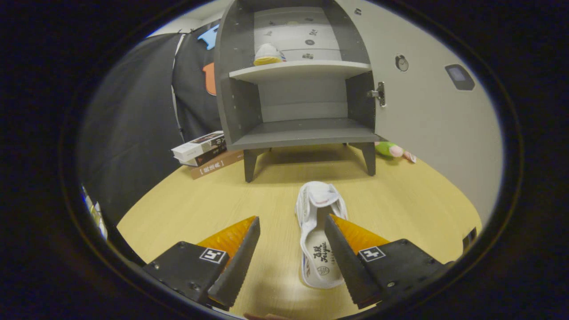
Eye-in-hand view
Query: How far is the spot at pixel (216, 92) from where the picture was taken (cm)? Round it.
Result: 25 cm.
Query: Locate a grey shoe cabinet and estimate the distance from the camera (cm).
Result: (302, 133), 36 cm
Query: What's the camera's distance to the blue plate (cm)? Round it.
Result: I don't see a blue plate.
